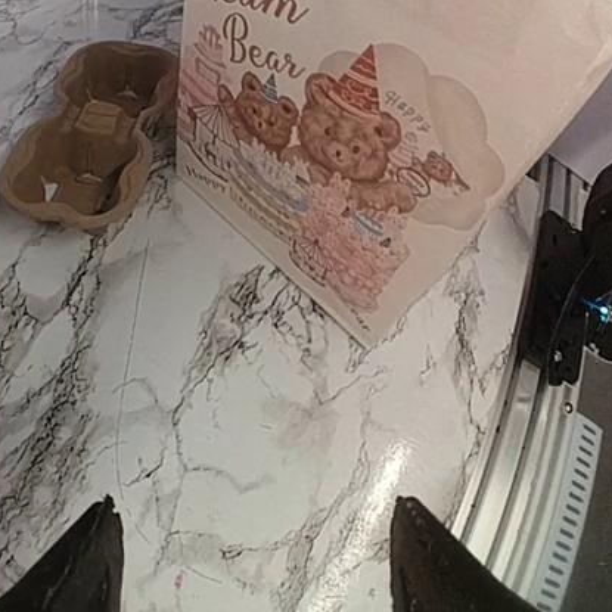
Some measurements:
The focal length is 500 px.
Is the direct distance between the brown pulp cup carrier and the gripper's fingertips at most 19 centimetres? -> No.
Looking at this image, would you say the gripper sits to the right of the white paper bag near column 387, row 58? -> No.
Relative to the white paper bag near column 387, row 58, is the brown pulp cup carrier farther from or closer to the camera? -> Farther.
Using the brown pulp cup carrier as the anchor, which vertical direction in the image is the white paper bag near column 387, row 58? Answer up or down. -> Up.
